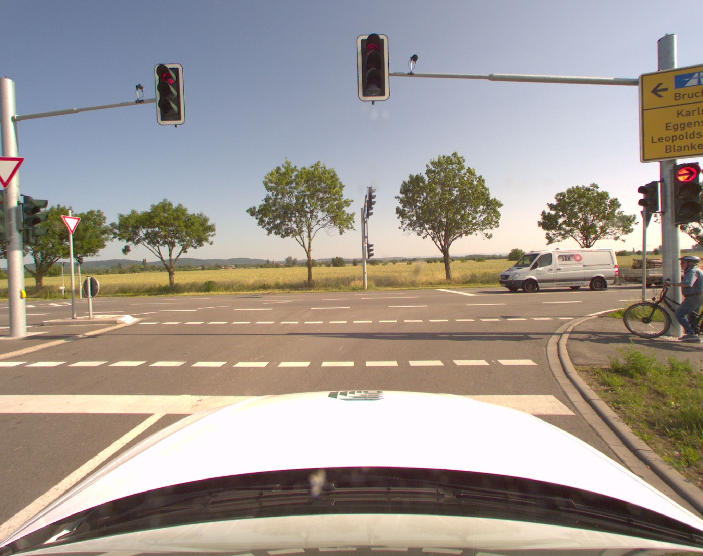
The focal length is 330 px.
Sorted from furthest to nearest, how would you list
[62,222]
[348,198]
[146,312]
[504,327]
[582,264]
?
1. [348,198]
2. [582,264]
3. [146,312]
4. [62,222]
5. [504,327]

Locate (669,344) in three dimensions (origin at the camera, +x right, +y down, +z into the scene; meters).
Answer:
(5.90, 1.21, 6.23)

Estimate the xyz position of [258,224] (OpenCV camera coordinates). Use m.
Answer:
(-8.94, -5.08, 31.72)

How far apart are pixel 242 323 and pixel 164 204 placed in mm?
28334

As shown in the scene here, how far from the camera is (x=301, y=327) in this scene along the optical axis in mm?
8599

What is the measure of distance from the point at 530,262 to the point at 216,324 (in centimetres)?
1742

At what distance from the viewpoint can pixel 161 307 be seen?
15015 millimetres

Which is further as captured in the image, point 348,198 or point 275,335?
point 348,198

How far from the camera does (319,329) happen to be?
325 inches

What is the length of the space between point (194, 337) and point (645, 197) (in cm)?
1220

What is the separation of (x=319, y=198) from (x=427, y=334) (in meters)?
31.3

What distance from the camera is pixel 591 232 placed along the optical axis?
34047 millimetres

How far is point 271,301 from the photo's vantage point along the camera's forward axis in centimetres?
1670

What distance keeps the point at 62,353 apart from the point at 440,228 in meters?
31.3

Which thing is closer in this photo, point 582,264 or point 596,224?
point 582,264

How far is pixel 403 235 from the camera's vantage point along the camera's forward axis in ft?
113

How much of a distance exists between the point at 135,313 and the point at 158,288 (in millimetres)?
24040

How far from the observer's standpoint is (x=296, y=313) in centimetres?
1117

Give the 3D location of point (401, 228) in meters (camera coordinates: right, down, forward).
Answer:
(5.37, -5.31, 35.64)

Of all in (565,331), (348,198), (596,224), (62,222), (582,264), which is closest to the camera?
(565,331)

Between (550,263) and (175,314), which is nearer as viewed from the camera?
(175,314)

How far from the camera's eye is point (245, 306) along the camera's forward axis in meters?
14.1

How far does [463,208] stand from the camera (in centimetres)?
3260
